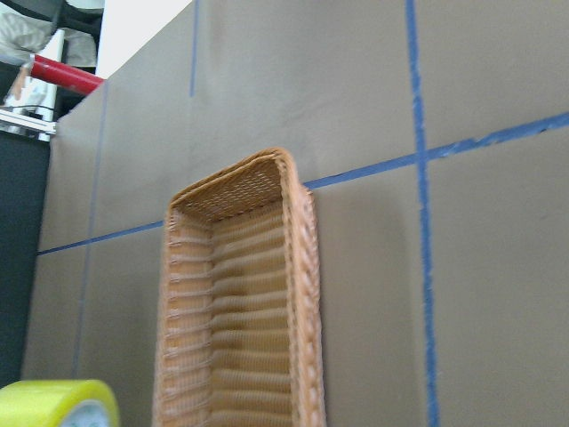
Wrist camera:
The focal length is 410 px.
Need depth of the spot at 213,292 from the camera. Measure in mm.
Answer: ~552 mm.
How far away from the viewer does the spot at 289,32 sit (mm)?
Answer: ~532 mm.
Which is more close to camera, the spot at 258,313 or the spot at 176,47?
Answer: The spot at 258,313.
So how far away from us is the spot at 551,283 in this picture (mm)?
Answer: ~285 mm.
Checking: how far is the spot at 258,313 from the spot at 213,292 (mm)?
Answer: ~93 mm.
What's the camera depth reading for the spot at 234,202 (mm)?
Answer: ~515 mm.
